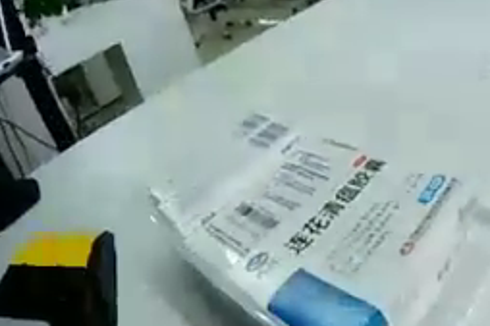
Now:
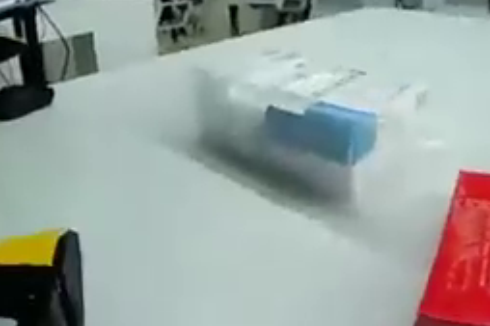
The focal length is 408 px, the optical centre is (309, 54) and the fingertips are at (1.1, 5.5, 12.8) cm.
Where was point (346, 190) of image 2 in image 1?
out of view
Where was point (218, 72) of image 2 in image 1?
[193, 176]
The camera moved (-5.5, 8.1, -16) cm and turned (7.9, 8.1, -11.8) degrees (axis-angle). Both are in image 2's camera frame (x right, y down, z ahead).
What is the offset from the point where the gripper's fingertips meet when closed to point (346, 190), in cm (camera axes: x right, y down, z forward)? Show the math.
Match in image 1: out of view, so can't triangulate
Depth ≈ 28.0 cm
Right of the camera ≈ 2.7 cm
Down from the camera ≈ 9.7 cm
From the fingertips = (right, down, depth) − fingertips = (2.7, 9.7, 28.0) − (1.1, 5.5, 12.8) = (1.6, 4.2, 15.2) cm
Between the fingers? no
